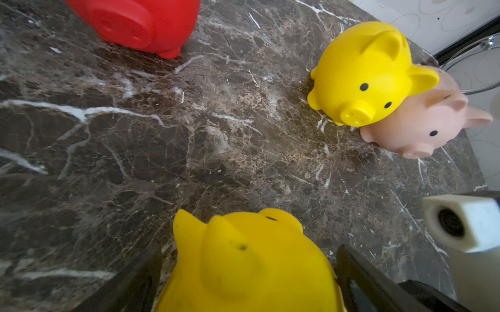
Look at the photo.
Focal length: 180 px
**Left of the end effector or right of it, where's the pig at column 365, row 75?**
Right

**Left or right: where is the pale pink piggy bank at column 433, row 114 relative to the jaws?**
Right

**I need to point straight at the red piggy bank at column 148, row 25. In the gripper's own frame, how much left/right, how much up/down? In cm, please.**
6.9 centimetres left and 10.9 centimetres up

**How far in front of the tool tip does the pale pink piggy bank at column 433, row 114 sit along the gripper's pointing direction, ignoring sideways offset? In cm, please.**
14.2 centimetres

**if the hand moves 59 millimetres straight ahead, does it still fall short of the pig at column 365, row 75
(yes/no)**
Yes

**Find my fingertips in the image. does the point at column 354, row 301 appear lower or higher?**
Lower

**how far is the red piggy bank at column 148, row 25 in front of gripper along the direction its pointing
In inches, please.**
3.4 inches

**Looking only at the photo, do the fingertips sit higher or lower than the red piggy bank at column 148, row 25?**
Lower

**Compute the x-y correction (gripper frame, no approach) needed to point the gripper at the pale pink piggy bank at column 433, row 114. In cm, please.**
21.8 centimetres right and 3.6 centimetres up

